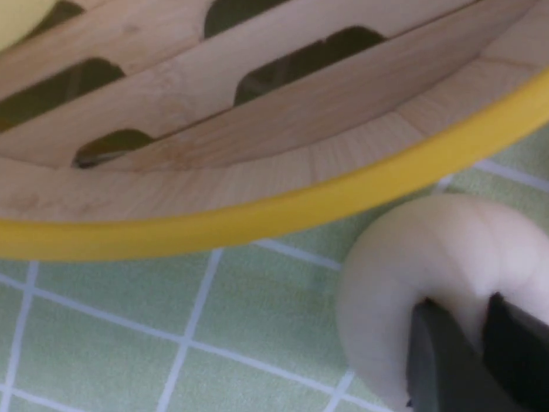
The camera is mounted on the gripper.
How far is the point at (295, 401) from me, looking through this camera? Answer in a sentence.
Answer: In camera coordinates, the point at (295, 401) has a depth of 16.9 cm.
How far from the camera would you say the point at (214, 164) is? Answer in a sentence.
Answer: From the lens, the point at (214, 164) is about 11.0 cm away.
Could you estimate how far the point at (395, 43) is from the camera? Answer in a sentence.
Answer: In camera coordinates, the point at (395, 43) has a depth of 10.3 cm.
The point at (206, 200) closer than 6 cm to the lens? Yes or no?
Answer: no
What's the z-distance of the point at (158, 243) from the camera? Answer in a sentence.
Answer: The point at (158, 243) sits 8.1 cm from the camera.
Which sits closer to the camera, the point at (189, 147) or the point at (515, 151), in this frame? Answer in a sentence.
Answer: Of the point at (189, 147) and the point at (515, 151), the lower depth value goes to the point at (189, 147).
